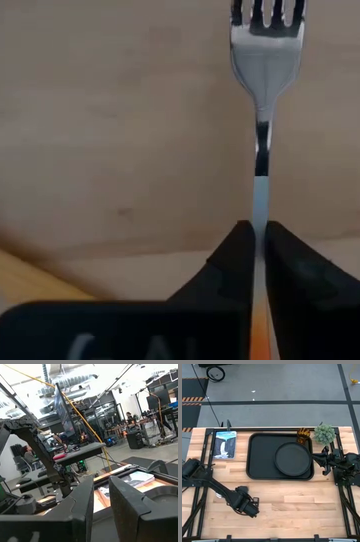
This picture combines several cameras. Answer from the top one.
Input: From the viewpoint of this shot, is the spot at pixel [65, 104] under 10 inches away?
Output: Yes
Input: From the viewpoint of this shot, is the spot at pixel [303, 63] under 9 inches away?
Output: Yes
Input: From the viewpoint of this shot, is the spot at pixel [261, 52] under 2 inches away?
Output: No
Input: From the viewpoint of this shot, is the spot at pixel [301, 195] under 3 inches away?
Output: No
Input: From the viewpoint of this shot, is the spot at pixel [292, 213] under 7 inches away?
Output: Yes
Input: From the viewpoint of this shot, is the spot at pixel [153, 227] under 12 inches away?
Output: Yes
